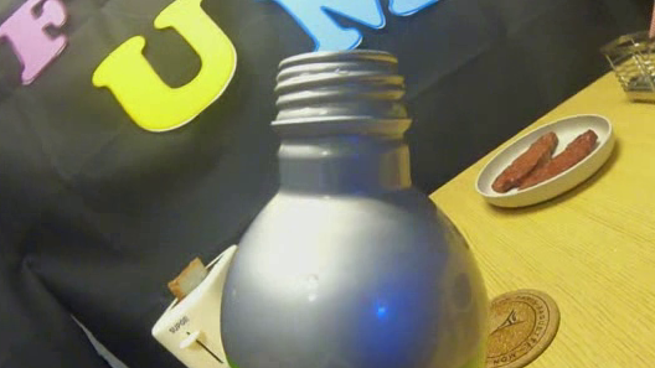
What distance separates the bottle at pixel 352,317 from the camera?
I'd estimate 7.0 centimetres.

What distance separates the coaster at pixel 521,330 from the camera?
I'd estimate 26.8 centimetres.

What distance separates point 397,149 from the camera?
I'd estimate 8.6 centimetres.

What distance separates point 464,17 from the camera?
I'd estimate 76.1 centimetres.

